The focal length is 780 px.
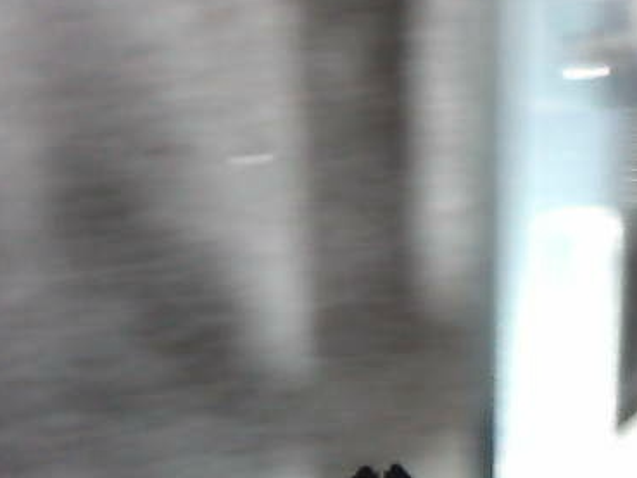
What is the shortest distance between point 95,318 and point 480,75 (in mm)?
96

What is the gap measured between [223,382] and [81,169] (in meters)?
0.039

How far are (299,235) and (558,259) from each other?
0.059 metres

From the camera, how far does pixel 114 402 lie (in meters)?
0.108

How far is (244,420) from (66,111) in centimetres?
5.4

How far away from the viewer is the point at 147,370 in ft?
0.367

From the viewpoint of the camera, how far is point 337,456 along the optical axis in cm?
14.2

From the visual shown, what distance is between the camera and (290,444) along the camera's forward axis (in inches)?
5.24

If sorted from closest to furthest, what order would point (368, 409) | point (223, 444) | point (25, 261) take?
1. point (25, 261)
2. point (223, 444)
3. point (368, 409)

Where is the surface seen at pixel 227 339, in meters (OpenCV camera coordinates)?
(-0.014, 0.015, 0.121)

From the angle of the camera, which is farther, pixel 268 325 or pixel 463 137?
pixel 463 137

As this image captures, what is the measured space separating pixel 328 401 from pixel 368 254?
0.091 feet

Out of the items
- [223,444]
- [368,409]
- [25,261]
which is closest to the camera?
[25,261]

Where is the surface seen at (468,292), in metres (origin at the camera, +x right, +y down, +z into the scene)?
(0.033, 0.012, 0.167)

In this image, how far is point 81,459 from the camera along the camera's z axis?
0.105m

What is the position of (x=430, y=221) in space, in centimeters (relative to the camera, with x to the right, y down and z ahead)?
(2.2, -0.3, 15.6)

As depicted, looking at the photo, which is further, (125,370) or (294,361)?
(294,361)

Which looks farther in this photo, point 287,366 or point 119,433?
point 287,366

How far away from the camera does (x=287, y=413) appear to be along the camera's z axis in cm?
13.2

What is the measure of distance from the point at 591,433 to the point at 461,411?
0.029 meters

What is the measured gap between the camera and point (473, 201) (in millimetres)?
165

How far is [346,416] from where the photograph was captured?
143 millimetres

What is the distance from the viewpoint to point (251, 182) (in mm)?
123
